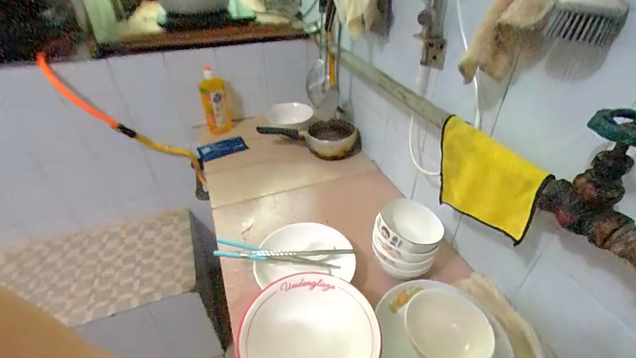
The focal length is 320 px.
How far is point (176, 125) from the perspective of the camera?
1.036 meters

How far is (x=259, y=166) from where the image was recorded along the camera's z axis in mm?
959

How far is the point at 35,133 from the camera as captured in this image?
925mm

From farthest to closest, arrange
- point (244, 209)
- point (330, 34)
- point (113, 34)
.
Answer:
1. point (113, 34)
2. point (330, 34)
3. point (244, 209)

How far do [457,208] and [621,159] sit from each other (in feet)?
0.731

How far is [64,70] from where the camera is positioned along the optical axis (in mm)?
933

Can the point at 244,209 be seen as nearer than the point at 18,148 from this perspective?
Yes

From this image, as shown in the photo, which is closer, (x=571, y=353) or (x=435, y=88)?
(x=571, y=353)

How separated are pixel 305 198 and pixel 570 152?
516mm

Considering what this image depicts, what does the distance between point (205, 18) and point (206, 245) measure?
75.4 cm

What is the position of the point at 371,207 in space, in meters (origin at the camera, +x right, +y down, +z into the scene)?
(0.137, 0.073, 0.804)

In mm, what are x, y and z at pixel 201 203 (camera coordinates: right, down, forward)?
(-438, 93, 1186)

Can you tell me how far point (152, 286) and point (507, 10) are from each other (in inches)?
43.85

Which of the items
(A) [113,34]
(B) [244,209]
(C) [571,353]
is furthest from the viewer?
(A) [113,34]

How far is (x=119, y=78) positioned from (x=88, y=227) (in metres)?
0.602

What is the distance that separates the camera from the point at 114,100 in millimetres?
975

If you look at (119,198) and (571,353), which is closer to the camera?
(571,353)

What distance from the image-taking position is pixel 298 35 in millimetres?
1041

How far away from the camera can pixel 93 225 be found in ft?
3.900

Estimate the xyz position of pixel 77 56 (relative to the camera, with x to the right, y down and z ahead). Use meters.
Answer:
(-0.694, -0.356, 0.916)

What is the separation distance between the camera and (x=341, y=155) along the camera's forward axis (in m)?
0.929

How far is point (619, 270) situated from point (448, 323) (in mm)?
226

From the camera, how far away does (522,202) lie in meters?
0.384
